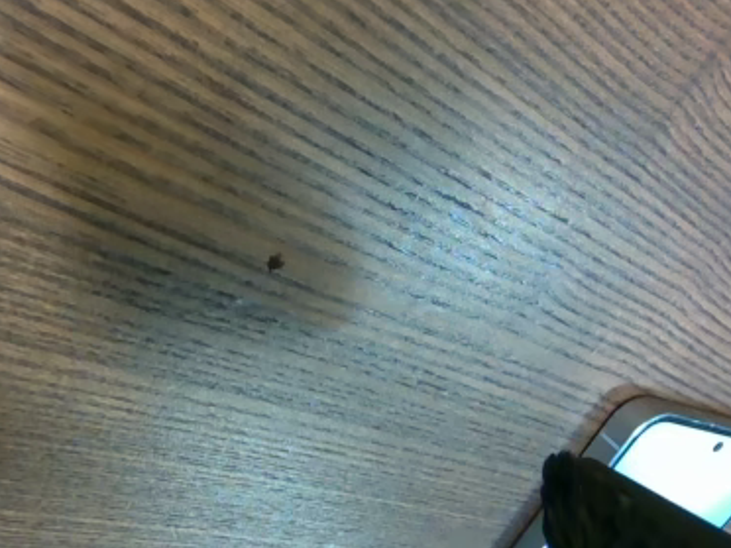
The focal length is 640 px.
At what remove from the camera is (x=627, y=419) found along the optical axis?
0.164 meters

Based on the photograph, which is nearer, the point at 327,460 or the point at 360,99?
the point at 360,99

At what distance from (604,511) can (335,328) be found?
4.8 centimetres

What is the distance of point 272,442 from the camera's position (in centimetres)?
11.9

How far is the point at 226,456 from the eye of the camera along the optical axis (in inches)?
4.54

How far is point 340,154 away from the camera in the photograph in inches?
3.81

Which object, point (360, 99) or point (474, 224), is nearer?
point (360, 99)

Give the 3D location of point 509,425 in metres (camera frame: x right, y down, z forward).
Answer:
(0.031, 0.034, 0.150)

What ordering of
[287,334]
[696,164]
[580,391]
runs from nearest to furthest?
[287,334] → [696,164] → [580,391]

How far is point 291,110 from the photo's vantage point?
9.0 centimetres

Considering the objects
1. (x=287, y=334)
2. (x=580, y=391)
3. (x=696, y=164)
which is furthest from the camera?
(x=580, y=391)

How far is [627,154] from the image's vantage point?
0.126 metres

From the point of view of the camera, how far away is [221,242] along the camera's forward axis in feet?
0.309

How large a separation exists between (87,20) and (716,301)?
15.1 centimetres

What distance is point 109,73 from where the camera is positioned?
0.076 metres

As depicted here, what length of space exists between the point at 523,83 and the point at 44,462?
0.099 m

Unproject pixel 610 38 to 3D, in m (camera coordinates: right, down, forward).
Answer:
(0.039, -0.039, 0.111)

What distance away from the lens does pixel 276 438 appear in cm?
11.9

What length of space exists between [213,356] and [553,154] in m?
0.068

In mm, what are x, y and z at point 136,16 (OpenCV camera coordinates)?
(-28, -32, 74)

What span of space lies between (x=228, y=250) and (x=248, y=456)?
0.143 feet

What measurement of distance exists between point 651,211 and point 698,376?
0.201 feet
